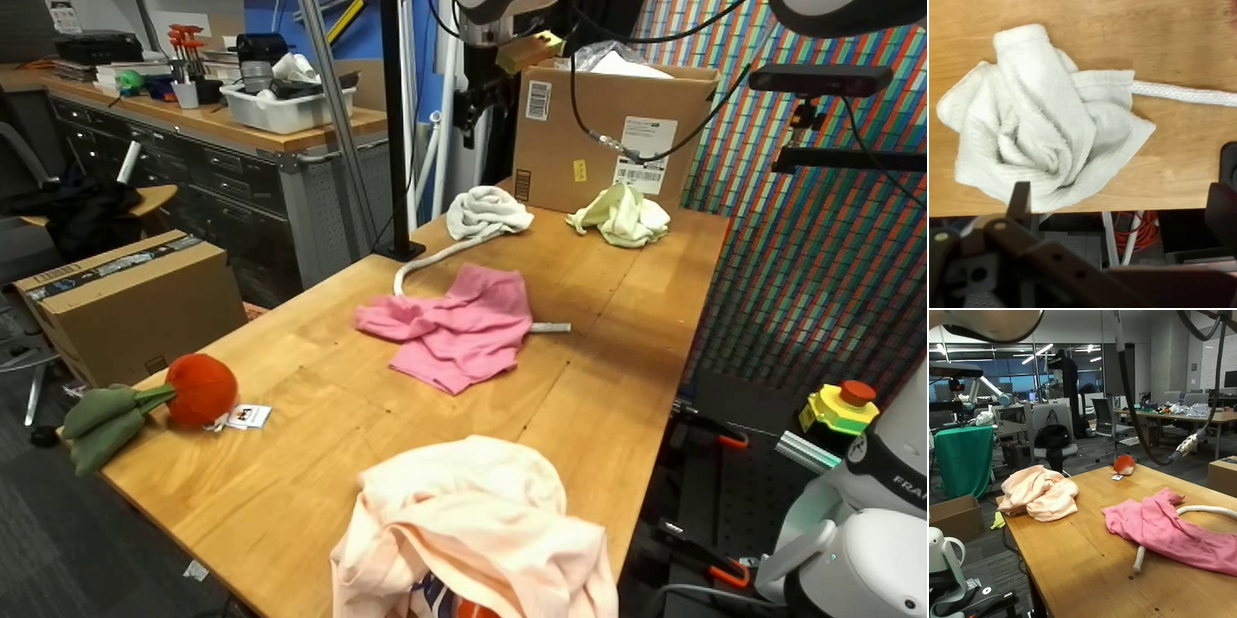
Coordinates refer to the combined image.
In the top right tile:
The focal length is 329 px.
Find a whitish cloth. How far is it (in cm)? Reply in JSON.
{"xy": [1043, 115], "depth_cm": 32.5}
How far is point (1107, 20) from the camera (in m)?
0.32
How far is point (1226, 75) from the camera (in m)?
0.32
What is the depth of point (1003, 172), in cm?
33.7
